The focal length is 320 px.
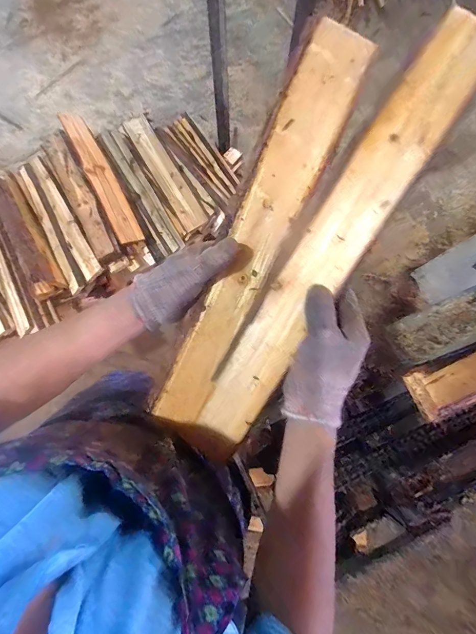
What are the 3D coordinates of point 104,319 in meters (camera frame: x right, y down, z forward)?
(-0.156, 0.002, 0.365)

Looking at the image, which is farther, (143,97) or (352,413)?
(143,97)

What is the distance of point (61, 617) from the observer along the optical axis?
0.562 ft

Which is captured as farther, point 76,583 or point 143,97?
point 143,97

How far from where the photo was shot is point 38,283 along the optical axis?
0.93m

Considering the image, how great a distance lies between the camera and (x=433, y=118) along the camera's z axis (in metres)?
0.29

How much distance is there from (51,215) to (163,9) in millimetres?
1645

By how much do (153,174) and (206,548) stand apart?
1103 millimetres

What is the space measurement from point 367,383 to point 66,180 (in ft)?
3.35

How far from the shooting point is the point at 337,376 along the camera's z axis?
1.082ft

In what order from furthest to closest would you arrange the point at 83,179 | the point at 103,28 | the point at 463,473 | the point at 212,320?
the point at 103,28 → the point at 83,179 → the point at 463,473 → the point at 212,320

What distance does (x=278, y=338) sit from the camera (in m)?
0.35

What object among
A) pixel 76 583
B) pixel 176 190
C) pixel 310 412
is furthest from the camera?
pixel 176 190

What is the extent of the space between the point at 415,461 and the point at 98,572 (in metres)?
0.53

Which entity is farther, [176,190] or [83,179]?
[176,190]

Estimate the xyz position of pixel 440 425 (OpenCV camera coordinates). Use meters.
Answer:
(0.344, 0.184, 0.567)

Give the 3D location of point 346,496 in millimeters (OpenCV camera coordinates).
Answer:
(178, 297, 547)

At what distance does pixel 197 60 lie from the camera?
1755 millimetres

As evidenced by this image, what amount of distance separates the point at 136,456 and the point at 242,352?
15.6 cm

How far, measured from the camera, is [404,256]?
5.247 ft

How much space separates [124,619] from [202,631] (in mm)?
53

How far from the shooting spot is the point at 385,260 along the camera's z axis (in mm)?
1649

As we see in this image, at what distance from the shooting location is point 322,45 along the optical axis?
13.05 inches
